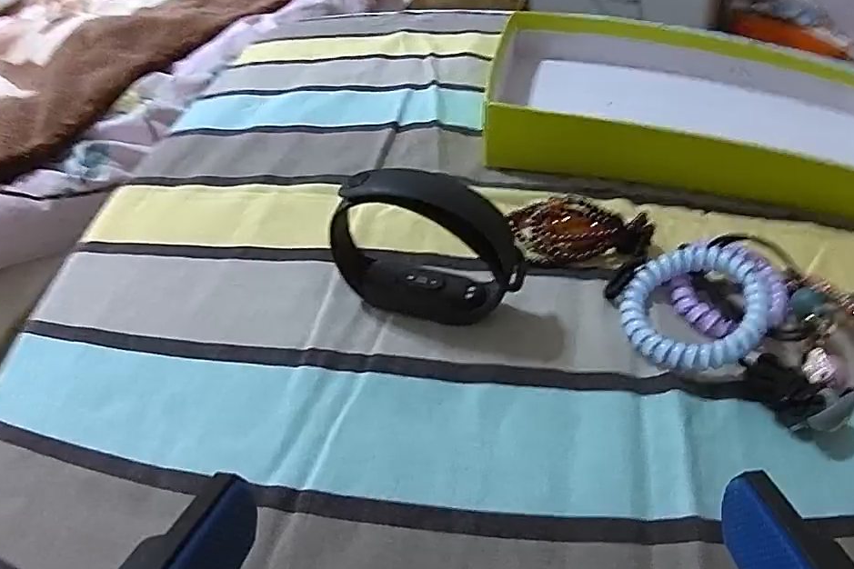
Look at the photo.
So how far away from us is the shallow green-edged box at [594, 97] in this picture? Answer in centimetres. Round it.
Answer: Approximately 31 cm
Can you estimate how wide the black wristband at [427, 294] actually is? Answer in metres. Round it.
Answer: Approximately 0.07 m
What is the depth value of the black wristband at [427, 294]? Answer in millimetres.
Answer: Approximately 192 mm
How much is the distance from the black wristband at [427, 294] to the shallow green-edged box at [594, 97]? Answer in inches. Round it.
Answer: Approximately 7 in
